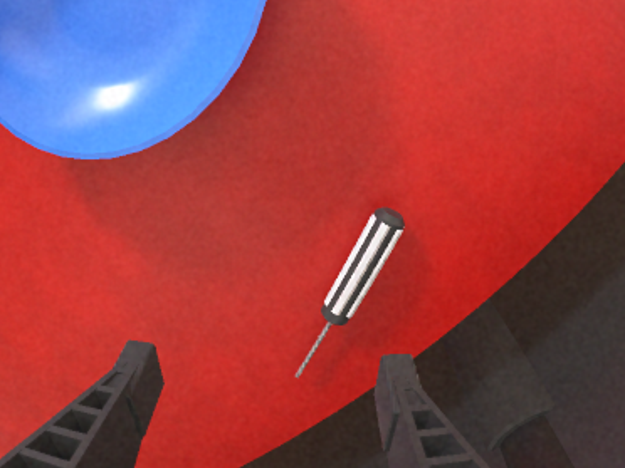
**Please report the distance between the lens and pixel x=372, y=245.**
8.7 in

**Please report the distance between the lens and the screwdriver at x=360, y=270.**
9.0 in

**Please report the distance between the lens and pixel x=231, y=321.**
10.5 in

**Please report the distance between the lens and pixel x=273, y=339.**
10.8 in

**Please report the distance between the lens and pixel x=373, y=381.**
11.6 in

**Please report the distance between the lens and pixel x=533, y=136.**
8.5 in

